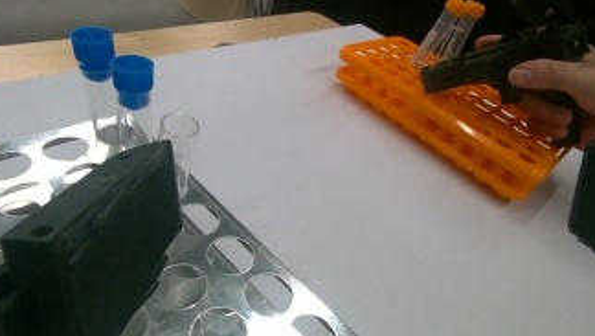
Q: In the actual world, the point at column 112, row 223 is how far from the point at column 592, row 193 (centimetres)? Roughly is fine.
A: Roughly 10 cm.
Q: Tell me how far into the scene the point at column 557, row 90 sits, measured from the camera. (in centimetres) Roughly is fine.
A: Roughly 33 cm.
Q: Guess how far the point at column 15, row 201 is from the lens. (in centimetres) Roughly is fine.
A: Roughly 17 cm.
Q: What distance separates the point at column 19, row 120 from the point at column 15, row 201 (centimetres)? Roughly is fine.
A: Roughly 18 cm.
